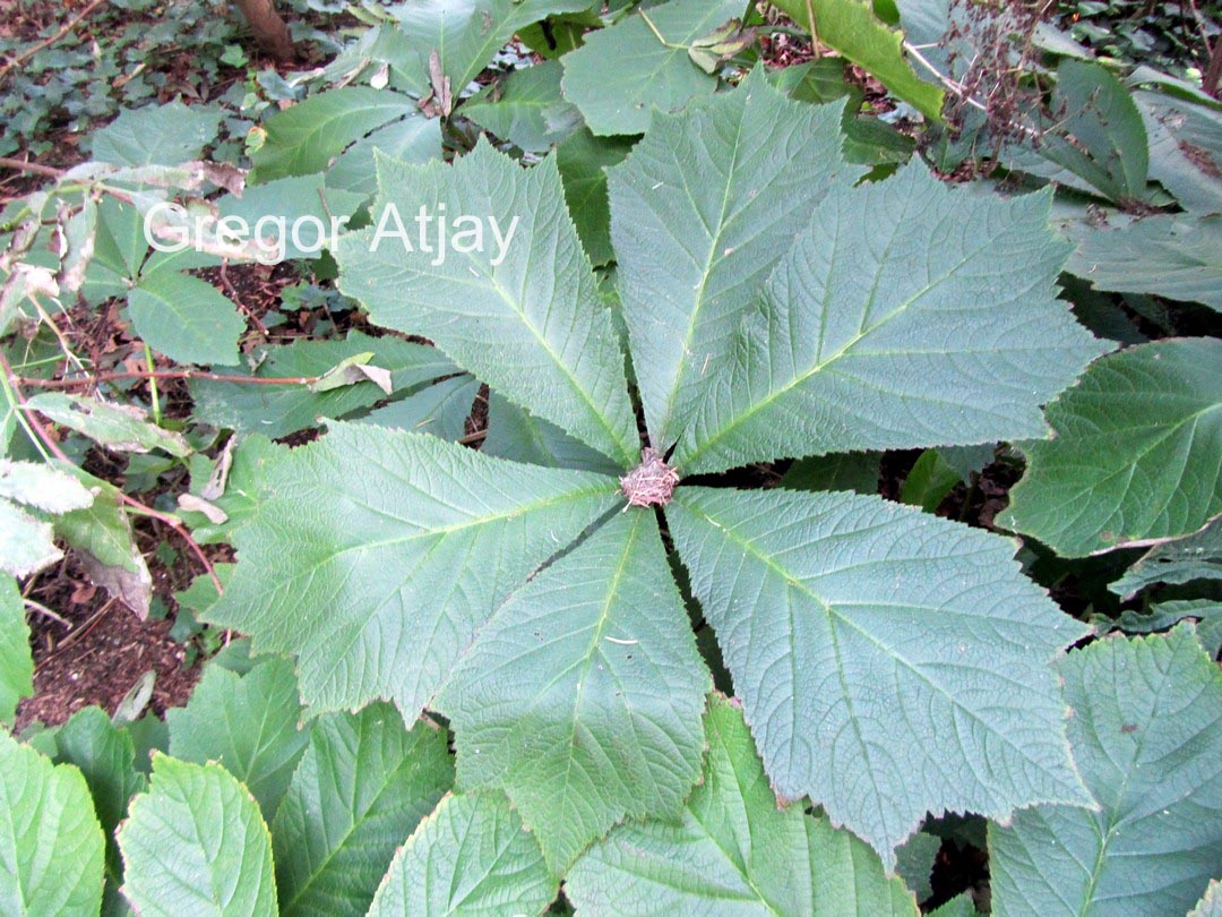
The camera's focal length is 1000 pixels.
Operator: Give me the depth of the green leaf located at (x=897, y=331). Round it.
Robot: roughly 49 cm
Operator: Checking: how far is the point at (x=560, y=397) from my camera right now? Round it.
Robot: roughly 55 cm
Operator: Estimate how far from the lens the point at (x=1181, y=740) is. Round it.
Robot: roughly 46 cm
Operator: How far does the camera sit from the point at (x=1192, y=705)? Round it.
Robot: roughly 46 cm
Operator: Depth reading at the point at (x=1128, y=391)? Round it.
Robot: roughly 53 cm
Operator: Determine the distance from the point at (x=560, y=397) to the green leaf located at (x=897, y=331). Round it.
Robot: roughly 18 cm
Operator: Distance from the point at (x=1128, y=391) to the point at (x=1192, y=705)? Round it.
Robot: roughly 16 cm
